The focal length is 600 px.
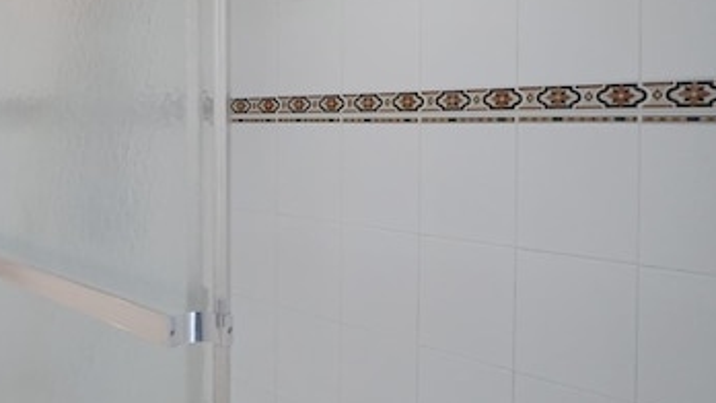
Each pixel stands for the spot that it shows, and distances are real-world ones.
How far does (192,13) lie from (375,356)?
115 cm

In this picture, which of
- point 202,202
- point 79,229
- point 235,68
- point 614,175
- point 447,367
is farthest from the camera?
point 235,68

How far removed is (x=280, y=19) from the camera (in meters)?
1.83

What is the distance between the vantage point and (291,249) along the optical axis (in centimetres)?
188

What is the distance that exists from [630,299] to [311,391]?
941mm

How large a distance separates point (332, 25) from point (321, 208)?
1.75 feet

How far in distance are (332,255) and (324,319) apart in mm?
193

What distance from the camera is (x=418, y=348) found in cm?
165

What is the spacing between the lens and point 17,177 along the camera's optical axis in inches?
49.6

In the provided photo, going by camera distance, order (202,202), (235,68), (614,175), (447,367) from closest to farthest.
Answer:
(202,202)
(614,175)
(447,367)
(235,68)

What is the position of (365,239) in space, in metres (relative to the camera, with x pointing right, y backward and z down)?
(0.01, -1.71, 0.10)

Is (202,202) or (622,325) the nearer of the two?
(202,202)

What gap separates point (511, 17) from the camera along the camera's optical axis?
142 centimetres

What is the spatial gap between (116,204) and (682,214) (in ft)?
3.47

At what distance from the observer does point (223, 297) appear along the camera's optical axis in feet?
2.98

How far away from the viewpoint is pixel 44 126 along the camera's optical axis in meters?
1.18

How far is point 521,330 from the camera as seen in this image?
1480 millimetres

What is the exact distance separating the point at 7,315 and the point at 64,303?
13.6 inches

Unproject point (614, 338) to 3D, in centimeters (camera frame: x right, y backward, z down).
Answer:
(50, -137, 27)

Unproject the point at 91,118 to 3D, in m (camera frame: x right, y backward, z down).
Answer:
(-0.51, -1.07, -0.16)

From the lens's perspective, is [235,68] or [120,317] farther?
[235,68]

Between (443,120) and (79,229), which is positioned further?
(443,120)

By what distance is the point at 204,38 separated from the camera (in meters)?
0.85
